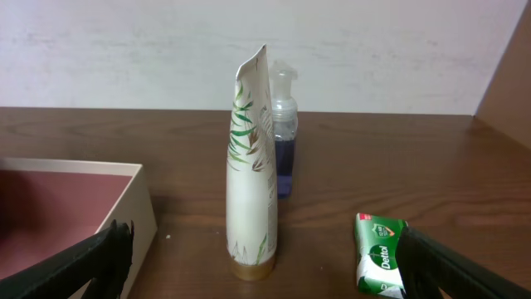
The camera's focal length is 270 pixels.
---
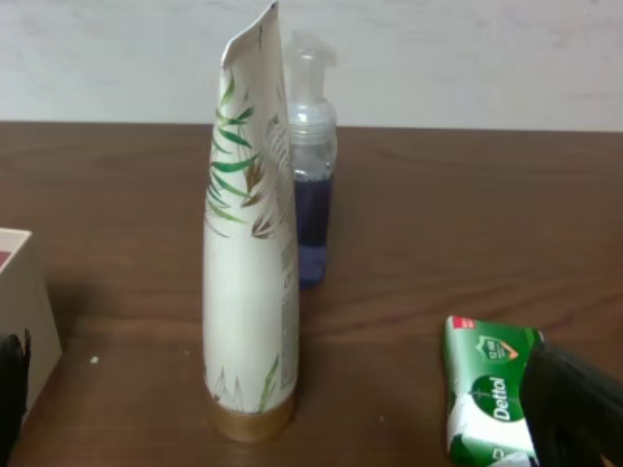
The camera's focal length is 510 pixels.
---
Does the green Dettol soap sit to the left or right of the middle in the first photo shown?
right

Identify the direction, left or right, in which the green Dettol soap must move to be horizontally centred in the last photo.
left

